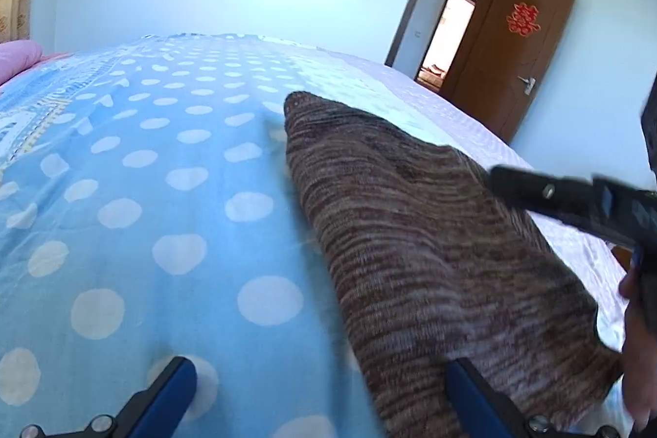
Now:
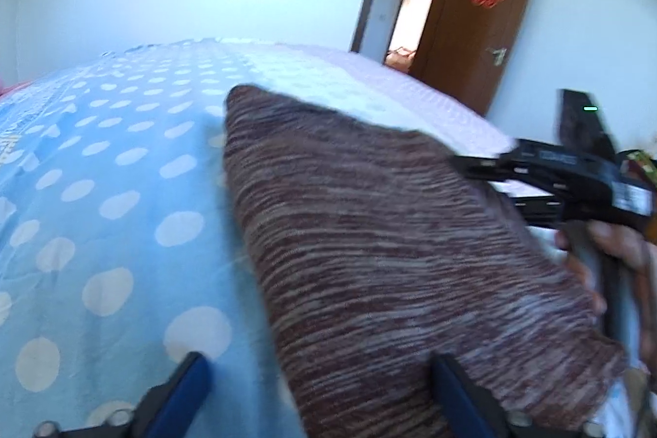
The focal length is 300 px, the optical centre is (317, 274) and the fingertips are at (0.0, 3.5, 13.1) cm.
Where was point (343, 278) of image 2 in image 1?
[401, 262]
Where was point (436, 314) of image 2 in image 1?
[466, 302]
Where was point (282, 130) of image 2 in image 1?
[335, 131]
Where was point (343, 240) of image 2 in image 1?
[398, 232]
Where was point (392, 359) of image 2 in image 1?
[439, 328]
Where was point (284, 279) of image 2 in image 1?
[353, 259]
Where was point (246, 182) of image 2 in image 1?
[312, 178]
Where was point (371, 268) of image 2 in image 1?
[421, 257]
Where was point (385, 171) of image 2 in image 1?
[421, 180]
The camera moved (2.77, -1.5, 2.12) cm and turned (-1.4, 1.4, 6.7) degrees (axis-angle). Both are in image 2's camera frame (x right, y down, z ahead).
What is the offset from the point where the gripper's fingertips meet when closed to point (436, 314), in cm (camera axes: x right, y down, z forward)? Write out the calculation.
Match in image 1: (466, 302)
Lens distortion: large, but it has little effect on this depth
Without the rotation = (466, 302) rotated by (1.4, -1.4, -6.7) degrees = (459, 277)
Parallax in y = 277 - 314 = -37 px
Pixels from centre = 277 - 274 = 3 px
Depth = (focal length · move down - pixels from centre · move ahead) / parallax = (300 · (-1.5) - 3 · 2.12) / (-37) = (-450 - 6.36) / (-37) = -456.36 / (-37) = 12.3 cm
Right of the camera ≈ 5.2 cm
Down from the camera ≈ 1.7 cm
From the fingertips = (right, down, depth) - fingertips = (5.2, 1.7, 12.3) - (0.0, 3.5, 13.1) = (5.2, -1.8, -0.8) cm
Would closing now pinch that exact spot? no
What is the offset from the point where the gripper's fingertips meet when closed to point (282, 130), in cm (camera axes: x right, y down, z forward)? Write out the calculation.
Match in image 1: (335, 131)
Lens distortion: too large to triangulate
Depth by eye ≈ 18.2 cm
Right of the camera ≈ -2.4 cm
Down from the camera ≈ -9.6 cm
From the fingertips = (right, down, depth) - fingertips = (-2.4, -9.6, 18.2) - (0.0, 3.5, 13.1) = (-2.4, -13.1, 5.1) cm
Would closing now pinch that exact spot? no
